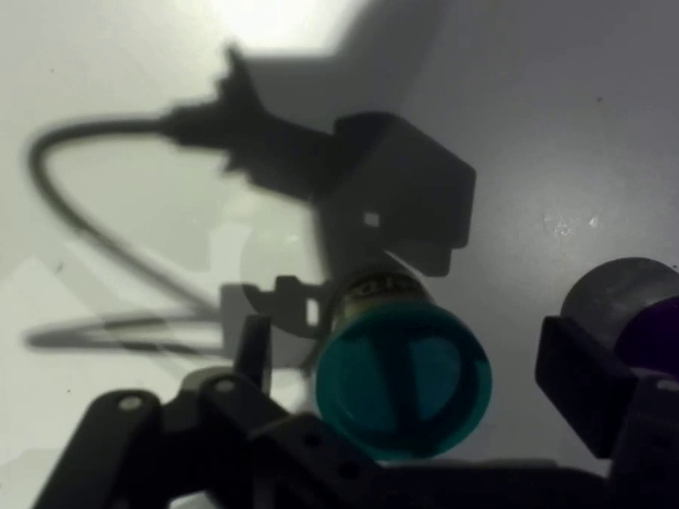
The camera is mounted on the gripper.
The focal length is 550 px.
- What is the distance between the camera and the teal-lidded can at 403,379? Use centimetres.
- Roughly 16.6 centimetres.
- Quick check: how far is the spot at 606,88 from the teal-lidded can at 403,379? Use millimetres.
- About 118 millimetres.
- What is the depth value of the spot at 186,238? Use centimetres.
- The camera is 20.3 centimetres from the spot at 186,238.
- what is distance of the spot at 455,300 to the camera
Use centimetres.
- 21.6 centimetres, roughly.
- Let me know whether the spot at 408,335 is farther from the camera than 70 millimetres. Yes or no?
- yes
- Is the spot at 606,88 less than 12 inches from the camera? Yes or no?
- yes
